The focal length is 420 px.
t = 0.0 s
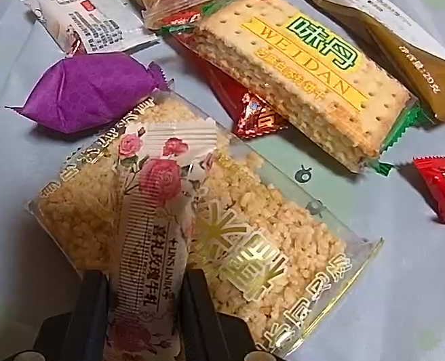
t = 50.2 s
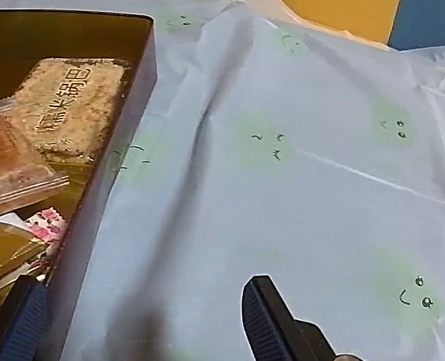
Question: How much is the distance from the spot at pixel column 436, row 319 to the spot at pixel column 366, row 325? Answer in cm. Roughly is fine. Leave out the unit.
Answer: 5

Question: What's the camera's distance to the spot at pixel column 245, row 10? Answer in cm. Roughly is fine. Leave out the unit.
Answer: 42

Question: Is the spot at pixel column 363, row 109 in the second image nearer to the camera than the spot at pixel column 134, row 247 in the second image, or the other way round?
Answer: spot at pixel column 134, row 247 in the second image

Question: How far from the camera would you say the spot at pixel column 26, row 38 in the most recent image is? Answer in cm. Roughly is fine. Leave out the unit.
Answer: 33

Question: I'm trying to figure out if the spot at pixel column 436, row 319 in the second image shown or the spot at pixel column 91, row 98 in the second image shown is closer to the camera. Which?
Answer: spot at pixel column 436, row 319 in the second image shown

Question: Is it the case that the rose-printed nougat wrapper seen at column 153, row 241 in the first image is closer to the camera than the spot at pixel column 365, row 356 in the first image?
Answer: Yes

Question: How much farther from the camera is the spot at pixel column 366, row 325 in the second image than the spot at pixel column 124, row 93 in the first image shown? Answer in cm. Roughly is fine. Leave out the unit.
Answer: 6

